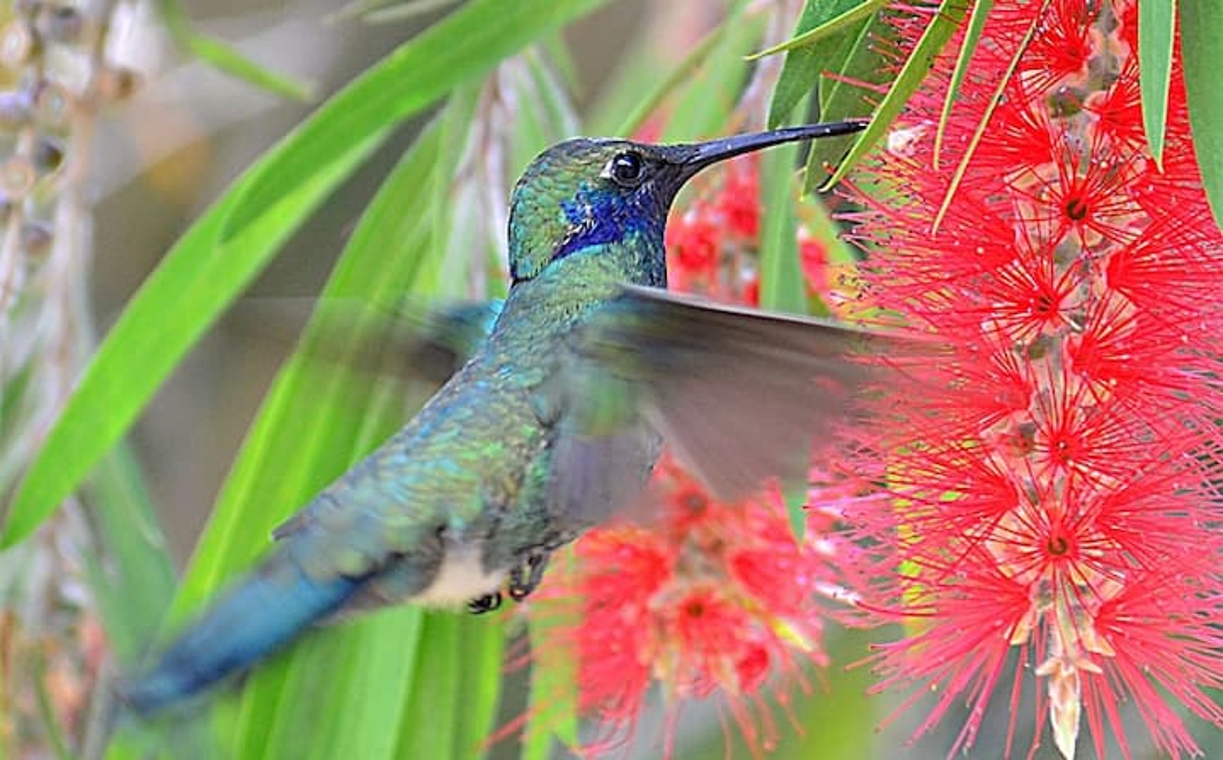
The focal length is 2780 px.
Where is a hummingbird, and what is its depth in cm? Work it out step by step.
Pixel: (548, 420)
Endpoints: (133, 706), (861, 128)
Apparent size = sqrt((861 - 133)^2 + (706 - 128)^2) = 930 px
Actual size ≈ 12.5 cm
Distance from the camera = focal length * actual size / apparent size = 2780 * 12.5 / 930 = 37.4 cm
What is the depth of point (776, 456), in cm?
33.8
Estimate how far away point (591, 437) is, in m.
0.369
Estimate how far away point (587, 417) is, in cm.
36.9
